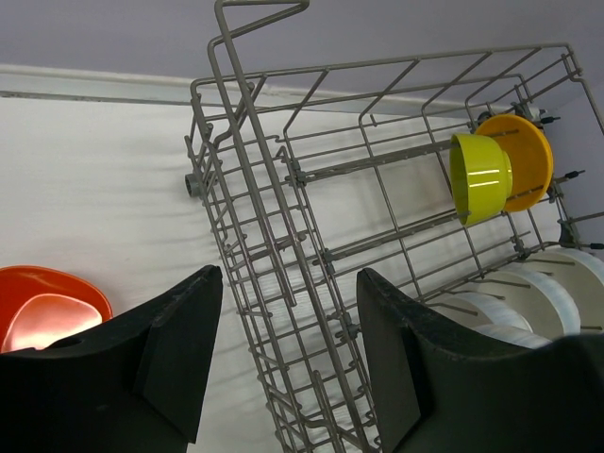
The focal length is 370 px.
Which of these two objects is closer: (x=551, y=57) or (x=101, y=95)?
(x=101, y=95)

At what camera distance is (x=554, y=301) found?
384 mm

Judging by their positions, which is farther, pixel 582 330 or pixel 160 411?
pixel 582 330

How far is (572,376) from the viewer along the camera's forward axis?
0.114 feet

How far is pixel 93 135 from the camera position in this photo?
0.395 meters

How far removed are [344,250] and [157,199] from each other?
219 mm

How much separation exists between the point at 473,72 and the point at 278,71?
32.4 cm

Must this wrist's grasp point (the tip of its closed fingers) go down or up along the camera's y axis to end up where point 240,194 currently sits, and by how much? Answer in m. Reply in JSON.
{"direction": "up", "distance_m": 0.057}

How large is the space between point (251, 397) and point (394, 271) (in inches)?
8.91

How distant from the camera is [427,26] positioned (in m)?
0.398

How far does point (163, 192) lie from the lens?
408mm

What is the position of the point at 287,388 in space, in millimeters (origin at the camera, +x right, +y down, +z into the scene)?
(-12, 111, 262)

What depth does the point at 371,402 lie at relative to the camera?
1.369 feet

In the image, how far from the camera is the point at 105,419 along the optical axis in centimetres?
6.4

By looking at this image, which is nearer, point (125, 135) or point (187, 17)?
point (187, 17)

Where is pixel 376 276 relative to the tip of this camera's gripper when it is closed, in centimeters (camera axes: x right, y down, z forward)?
(3.0, -0.1, -2.5)

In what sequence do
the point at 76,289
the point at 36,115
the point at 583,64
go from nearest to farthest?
the point at 76,289 < the point at 36,115 < the point at 583,64

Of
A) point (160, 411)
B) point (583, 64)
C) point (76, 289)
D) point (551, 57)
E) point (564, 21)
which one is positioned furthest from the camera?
point (583, 64)

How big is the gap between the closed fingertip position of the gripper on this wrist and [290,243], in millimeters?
281

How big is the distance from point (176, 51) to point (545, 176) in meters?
0.438

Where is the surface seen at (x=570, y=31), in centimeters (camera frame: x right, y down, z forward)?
(32.4, -24.4, 44.6)

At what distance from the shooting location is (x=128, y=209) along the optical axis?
1.284 ft

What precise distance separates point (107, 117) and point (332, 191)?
0.889ft

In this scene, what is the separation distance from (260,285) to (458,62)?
1.204 feet

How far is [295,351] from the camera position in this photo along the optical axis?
411 millimetres

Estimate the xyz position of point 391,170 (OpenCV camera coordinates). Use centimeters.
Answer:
(11.7, -8.3, 50.1)

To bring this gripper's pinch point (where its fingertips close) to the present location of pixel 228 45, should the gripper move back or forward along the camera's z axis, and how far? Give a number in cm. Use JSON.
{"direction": "forward", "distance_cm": 5.1}
